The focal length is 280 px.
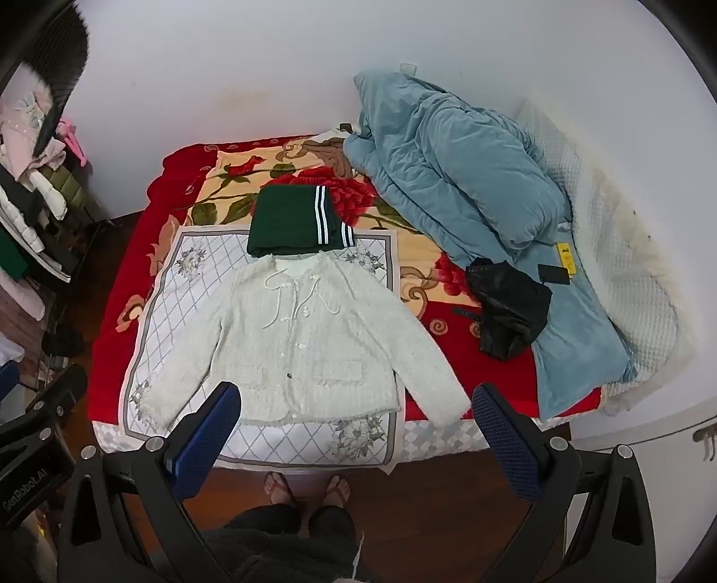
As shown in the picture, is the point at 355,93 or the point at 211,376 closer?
the point at 211,376

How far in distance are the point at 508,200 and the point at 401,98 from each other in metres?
0.59

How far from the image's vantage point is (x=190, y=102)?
2.943 feet

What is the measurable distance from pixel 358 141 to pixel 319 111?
0.964ft

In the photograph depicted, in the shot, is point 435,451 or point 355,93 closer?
point 435,451

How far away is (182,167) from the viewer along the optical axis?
0.99 meters

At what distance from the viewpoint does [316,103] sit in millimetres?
1068

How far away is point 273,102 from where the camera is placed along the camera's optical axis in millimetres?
1025

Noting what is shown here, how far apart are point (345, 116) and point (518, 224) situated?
3.178 ft

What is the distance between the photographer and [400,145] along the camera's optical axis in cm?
97.3

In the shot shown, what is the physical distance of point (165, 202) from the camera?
88.4cm

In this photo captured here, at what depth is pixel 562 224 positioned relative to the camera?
38.72 inches

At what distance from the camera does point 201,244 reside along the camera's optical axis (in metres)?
0.79

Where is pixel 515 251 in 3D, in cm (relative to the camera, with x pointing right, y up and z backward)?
(56.8, 19.2, -87.0)

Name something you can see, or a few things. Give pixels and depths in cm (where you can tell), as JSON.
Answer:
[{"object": "phone", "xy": [553, 273], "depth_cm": 90.5}, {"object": "blue quilt", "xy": [470, 179], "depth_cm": 83.3}, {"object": "black bag", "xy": [510, 305]}]

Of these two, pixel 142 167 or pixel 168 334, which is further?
pixel 142 167

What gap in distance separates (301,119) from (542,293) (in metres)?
1.31

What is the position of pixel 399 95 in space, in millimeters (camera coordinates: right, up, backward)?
(170, 849, -882)
